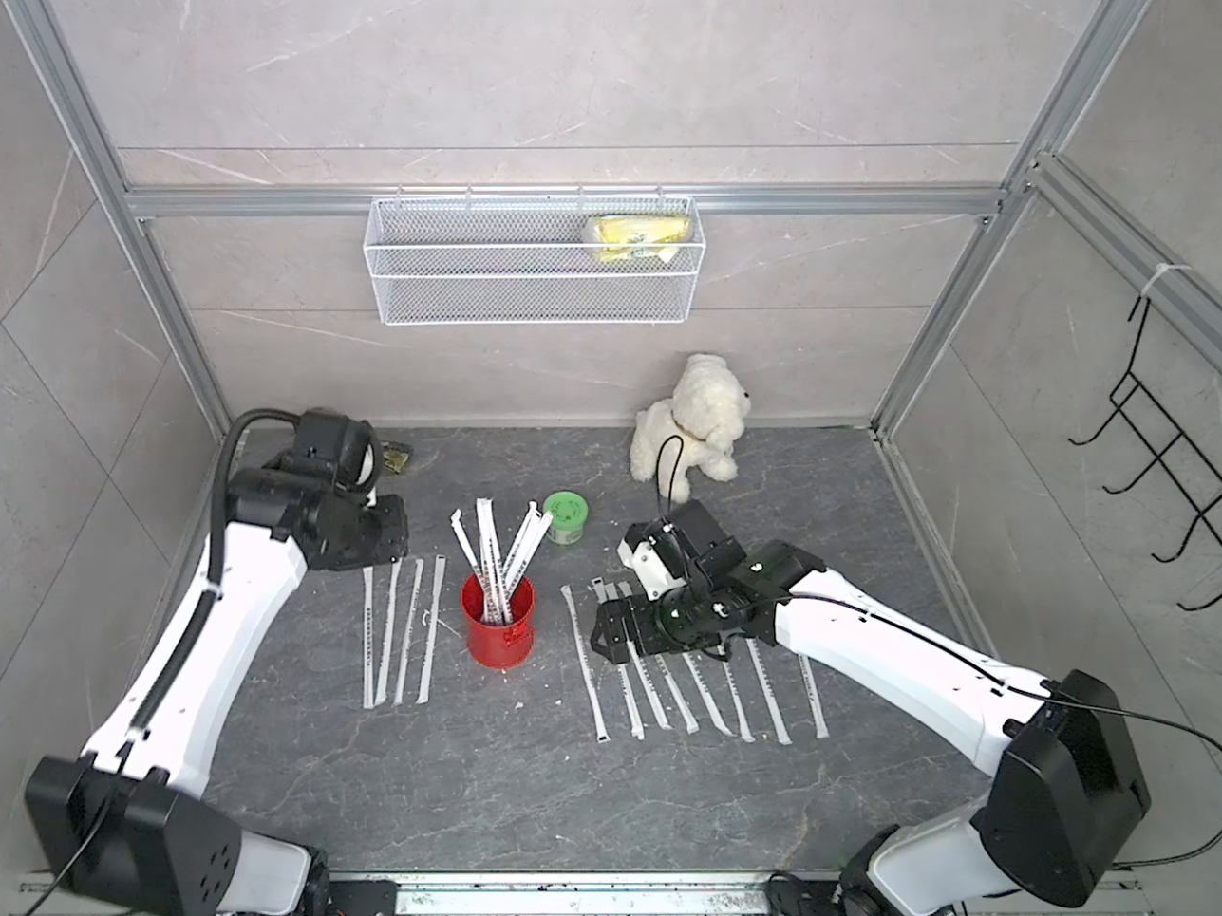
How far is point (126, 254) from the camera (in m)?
0.971
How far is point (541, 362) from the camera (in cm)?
117.2
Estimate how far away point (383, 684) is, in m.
0.923
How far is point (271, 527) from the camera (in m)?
0.509
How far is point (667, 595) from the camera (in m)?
0.730
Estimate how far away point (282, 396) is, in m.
1.227
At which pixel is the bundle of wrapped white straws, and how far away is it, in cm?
(497, 572), 89.6 cm
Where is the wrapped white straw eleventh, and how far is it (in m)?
(397, 565), 1.039 m
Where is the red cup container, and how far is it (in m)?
(501, 646), 0.887 m
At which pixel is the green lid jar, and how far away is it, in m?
(569, 512), 1.050 m
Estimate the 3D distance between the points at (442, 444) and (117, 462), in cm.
49.3
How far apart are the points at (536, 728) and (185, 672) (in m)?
0.539
